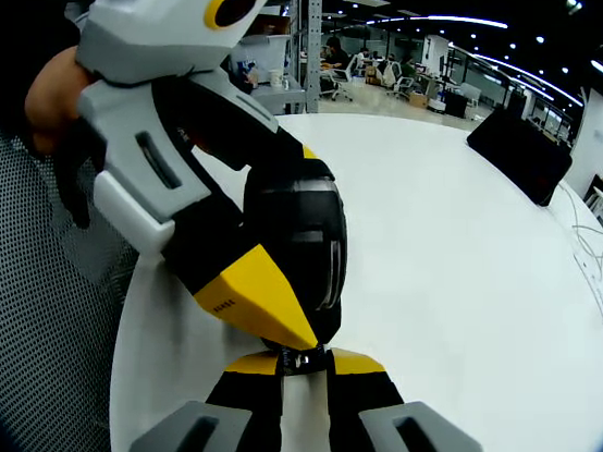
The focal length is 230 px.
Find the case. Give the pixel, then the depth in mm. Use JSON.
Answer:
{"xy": [295, 237], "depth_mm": 91}

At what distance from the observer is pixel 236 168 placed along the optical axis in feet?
0.509

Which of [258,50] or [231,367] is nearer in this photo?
[231,367]

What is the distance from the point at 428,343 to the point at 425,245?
8.9 centimetres

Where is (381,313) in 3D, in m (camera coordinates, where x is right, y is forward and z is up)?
(0.053, 0.138, -0.056)

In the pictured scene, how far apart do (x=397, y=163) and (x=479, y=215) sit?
0.417 feet

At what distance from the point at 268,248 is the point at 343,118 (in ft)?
1.354

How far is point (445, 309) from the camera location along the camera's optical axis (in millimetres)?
136

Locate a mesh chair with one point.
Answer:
(29, 303)

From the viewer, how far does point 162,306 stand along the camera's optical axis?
13.7 centimetres

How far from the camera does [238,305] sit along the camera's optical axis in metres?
0.073

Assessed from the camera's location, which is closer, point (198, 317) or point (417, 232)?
point (198, 317)

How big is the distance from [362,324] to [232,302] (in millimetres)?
93

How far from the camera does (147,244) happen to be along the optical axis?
62 millimetres

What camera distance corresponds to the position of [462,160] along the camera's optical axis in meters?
0.323

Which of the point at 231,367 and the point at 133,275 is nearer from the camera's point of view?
the point at 231,367

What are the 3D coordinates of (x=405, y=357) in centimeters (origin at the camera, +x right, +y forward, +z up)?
(6.4, 11.4, -7.9)

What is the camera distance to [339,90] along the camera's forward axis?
11.026 feet

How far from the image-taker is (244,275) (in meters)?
0.072
